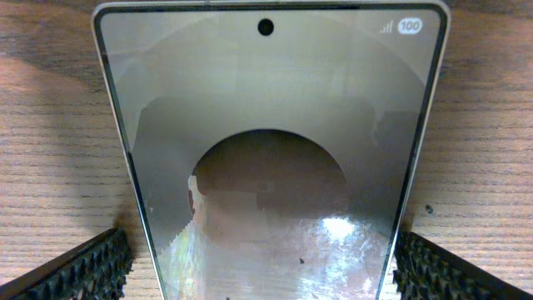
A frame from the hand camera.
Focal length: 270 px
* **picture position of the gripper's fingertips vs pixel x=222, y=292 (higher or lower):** higher
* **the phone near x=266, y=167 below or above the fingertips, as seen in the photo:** above
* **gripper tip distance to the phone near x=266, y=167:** 1.3 in
